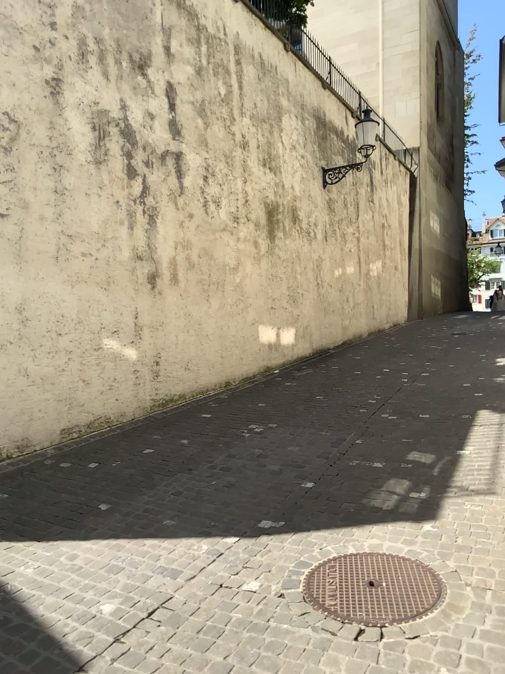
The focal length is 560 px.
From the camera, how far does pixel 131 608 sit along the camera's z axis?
9.20ft

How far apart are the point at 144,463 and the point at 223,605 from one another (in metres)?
2.26

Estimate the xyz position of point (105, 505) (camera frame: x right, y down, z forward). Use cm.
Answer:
(-108, 124, 409)

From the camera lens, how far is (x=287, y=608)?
276 centimetres

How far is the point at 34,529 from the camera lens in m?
3.67

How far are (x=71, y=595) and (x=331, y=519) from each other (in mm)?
1751

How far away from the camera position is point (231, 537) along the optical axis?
3.65 metres

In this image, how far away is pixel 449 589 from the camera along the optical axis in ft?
9.36

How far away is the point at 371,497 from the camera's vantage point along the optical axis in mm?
4105

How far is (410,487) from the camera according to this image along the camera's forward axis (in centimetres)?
422

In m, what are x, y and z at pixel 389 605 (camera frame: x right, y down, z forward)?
(0.66, 1.32, 2.74)

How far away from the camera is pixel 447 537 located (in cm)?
347

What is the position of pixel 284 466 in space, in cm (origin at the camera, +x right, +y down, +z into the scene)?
(26, 113, 483)

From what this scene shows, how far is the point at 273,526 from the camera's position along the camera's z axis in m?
3.77
